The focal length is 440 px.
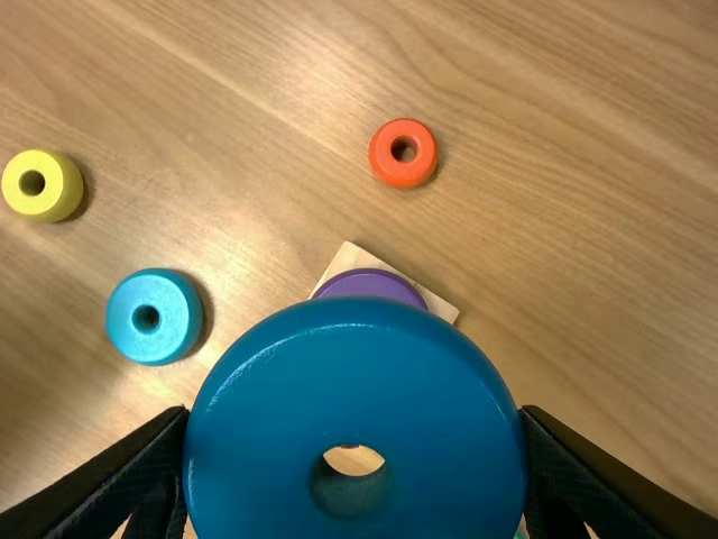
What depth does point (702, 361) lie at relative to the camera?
277 mm

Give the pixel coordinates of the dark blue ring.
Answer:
(359, 382)

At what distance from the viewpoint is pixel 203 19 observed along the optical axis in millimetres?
297

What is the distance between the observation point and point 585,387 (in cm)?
28.1

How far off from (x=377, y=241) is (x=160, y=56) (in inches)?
7.77

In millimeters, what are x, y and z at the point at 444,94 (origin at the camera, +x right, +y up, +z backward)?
(62, 117, -288)

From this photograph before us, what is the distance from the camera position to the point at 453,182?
287mm

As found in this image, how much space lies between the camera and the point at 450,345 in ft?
0.24

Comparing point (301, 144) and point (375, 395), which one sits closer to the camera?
point (375, 395)

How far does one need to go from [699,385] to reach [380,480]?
0.29 m

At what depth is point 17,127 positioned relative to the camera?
0.993 ft

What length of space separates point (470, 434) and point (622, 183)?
0.27 meters

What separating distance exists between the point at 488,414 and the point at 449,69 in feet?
0.89

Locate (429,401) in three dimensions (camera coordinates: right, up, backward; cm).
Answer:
(1.3, -2.2, -7.4)

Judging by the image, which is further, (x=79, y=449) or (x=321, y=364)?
(x=79, y=449)

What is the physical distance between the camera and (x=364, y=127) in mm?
290

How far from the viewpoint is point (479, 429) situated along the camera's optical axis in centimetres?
7.4
